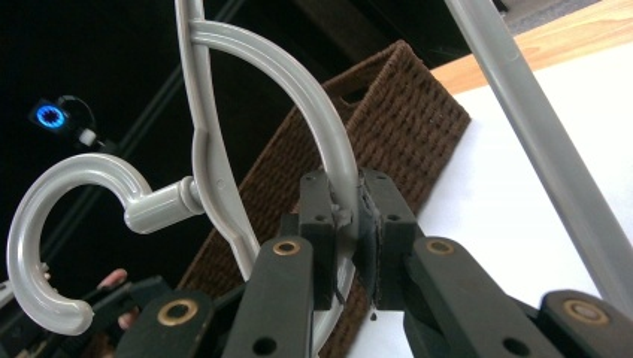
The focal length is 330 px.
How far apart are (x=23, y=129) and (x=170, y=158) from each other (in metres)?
0.397

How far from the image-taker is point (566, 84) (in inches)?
10.86

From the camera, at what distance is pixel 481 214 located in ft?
0.887

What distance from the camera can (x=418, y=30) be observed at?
136.8 cm

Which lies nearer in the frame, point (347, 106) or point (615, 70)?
point (615, 70)

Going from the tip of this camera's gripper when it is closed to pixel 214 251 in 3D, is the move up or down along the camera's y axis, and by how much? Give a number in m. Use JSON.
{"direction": "down", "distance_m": 0.105}

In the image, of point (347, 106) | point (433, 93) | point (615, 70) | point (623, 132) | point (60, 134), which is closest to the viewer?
point (623, 132)

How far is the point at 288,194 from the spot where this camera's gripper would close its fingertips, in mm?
422

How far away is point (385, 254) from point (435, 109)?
0.283 meters

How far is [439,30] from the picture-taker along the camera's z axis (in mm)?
1324

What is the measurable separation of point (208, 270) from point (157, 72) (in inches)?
32.96

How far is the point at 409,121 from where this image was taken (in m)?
0.315

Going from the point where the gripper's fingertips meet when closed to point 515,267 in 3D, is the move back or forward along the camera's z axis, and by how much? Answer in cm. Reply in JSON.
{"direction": "forward", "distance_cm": 11.1}

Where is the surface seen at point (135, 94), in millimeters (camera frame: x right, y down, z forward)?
(-585, -272, 1043)

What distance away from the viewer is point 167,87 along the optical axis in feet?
3.539

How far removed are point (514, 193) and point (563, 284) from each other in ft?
0.267

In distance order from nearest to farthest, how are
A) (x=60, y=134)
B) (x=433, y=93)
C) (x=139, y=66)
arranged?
(x=433, y=93), (x=60, y=134), (x=139, y=66)

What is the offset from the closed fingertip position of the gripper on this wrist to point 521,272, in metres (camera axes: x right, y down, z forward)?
(0.131, 0.057, 0.106)

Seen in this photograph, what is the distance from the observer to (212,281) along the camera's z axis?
49.5cm

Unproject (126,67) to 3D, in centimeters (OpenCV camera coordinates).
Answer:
(-60.3, -35.3, 102.5)

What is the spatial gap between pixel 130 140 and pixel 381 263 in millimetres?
1146

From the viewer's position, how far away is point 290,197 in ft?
1.742

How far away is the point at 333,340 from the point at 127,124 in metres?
1.026

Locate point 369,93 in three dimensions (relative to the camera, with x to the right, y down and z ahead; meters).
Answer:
(0.049, -0.078, 0.296)

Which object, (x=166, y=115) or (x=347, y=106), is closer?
(x=347, y=106)

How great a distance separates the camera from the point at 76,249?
3.266 feet

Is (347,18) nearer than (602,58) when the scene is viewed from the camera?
No
